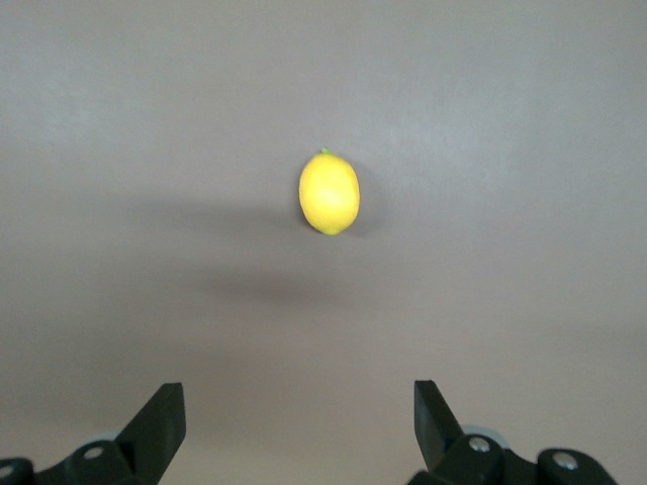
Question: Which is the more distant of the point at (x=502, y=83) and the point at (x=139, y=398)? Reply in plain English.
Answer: The point at (x=139, y=398) is more distant.

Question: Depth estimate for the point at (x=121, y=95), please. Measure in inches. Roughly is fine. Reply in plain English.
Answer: 17 inches.

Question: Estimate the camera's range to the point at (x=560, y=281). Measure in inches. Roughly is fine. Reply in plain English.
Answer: About 17 inches.

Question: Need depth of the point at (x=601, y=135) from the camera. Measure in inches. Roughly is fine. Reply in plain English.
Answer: 16 inches or so.

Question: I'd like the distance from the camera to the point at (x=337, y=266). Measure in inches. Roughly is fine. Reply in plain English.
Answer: Somewhere near 18 inches.

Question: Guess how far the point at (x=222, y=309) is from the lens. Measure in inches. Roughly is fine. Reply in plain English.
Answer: The depth is 18 inches.

